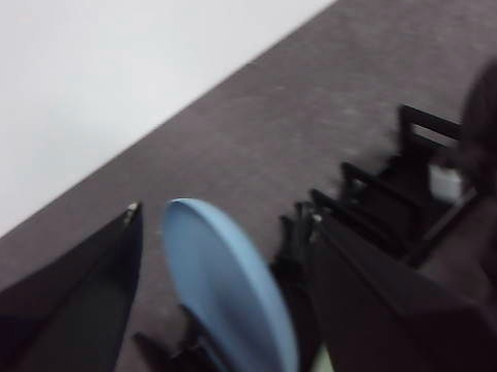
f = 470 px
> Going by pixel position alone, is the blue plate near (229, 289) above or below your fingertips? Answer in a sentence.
The blue plate near (229, 289) appears below the fingertips in the camera image.
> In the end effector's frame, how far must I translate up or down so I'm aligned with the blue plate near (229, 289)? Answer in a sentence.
The up/down move of the end effector in its own frame that lines it up with the blue plate near (229, 289) is 0.247 m down.
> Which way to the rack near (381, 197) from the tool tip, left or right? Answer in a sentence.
In the photo, the rack near (381, 197) is found to the right of the gripper.
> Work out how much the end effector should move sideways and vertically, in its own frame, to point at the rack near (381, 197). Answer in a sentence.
Aligning the claw with the rack near (381, 197) in the gripper's frame takes 0.176 m right and 0.186 m down.
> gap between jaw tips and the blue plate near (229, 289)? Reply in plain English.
Straight-line range from the fingertips to the blue plate near (229, 289): 0.363 m.
